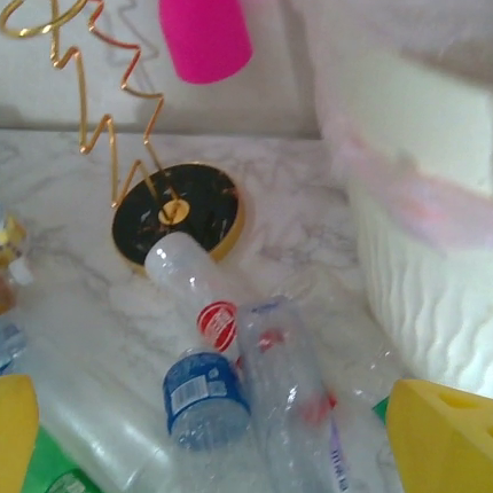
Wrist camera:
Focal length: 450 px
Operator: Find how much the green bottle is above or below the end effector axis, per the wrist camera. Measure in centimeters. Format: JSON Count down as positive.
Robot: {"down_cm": 23.7}
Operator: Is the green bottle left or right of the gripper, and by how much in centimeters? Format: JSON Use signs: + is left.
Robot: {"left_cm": 11.7}
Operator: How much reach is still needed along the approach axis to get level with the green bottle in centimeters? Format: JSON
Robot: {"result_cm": 15.6}
